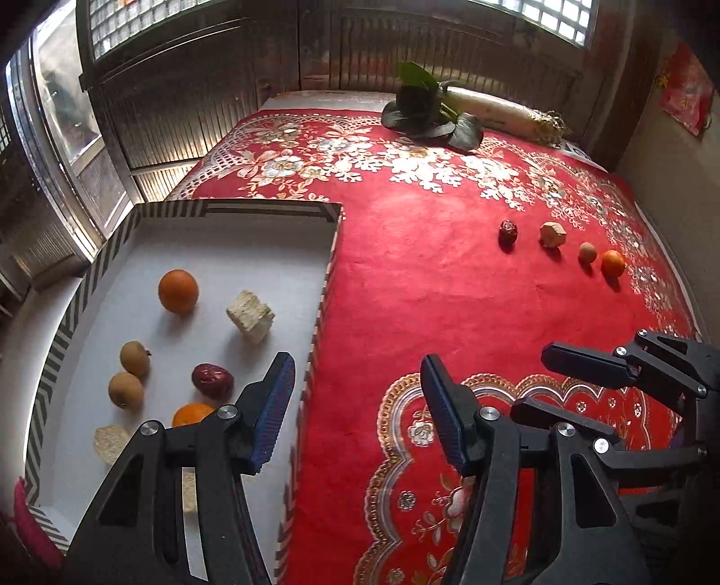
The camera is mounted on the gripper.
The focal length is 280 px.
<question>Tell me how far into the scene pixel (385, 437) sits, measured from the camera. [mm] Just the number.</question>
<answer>147</answer>
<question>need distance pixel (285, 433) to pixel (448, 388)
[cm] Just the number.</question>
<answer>10.3</answer>
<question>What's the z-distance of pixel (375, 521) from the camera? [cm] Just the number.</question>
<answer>11.6</answer>
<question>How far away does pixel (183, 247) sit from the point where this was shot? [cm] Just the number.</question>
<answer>22.0</answer>
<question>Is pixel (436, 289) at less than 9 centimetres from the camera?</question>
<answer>No</answer>
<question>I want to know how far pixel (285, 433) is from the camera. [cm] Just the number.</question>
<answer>14.4</answer>
